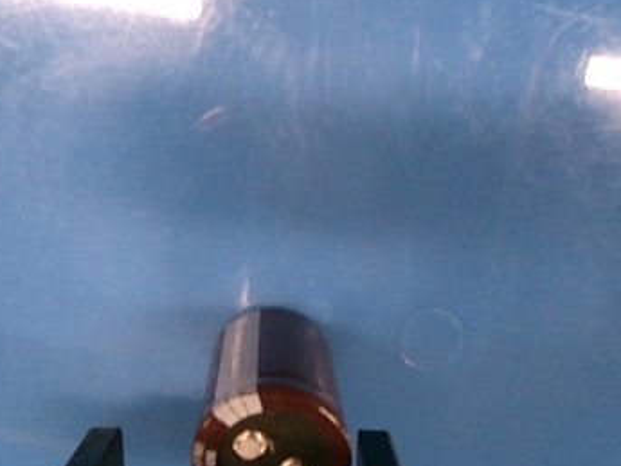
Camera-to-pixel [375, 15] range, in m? 0.159
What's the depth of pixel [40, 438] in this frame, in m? 0.176
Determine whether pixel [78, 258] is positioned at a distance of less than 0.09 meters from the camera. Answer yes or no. No.
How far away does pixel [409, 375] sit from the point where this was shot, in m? 0.179
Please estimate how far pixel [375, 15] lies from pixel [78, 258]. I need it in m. 0.090
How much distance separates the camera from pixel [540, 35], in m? 0.162
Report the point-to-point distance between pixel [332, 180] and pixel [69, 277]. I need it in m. 0.068
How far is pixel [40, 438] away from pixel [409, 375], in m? 0.096
